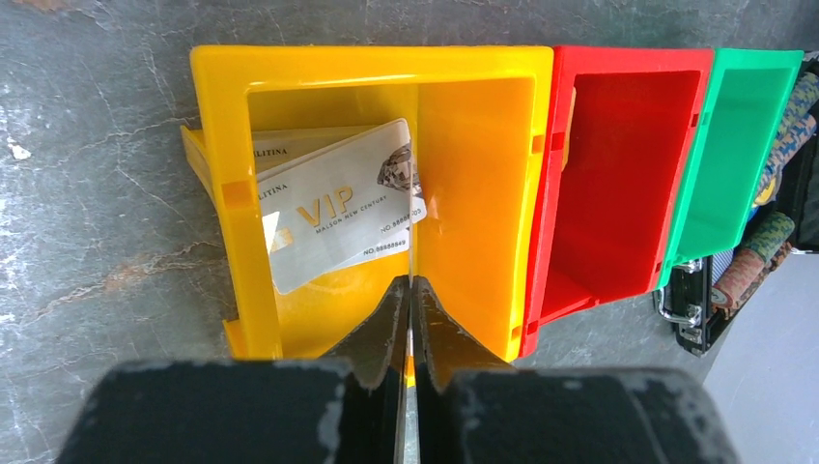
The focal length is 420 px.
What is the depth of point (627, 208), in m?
0.26
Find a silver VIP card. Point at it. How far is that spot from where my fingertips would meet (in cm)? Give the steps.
Where the fingertips would meet: pixel (410, 285), depth ≈ 14.9 cm
Silver VIP card: pixel (339, 197), depth ≈ 19.3 cm
Forward = object depth − fingertip depth = 19.3 − 14.9 = 4.4 cm
Right of the fingertips ≈ -3.3 cm
Down from the fingertips ≈ -3.5 cm
Straight-line distance = √(forward² + right² + down²) = √(4.4² + (-3.3)² + (-3.5)²) = 6.5 cm
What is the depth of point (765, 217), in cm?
51.5
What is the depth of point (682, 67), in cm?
19.9
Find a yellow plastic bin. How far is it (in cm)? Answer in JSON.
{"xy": [467, 92], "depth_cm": 17.9}
